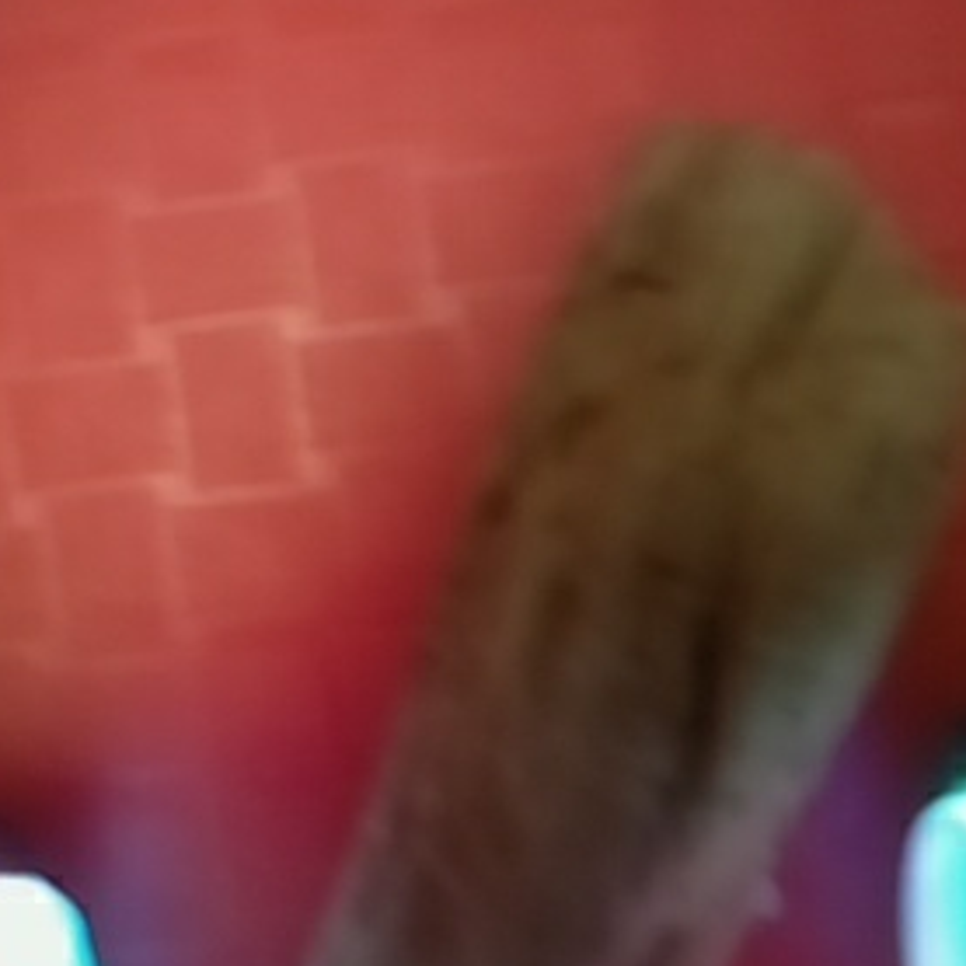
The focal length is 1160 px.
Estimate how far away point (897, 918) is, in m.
0.069
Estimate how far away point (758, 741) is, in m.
0.065
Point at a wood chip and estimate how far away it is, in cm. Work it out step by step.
Location: (639, 741)
Endpoints: (418, 678), (797, 820)
Size in the image = √((797 − 418)² + (820 − 678)²) = 405 px
Real size ≈ 2.4 cm
Distance = focal length × real size ÷ size in the image = 1160 × 2.4 ÷ 405 = 6.9 cm
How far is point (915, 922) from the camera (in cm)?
6.8
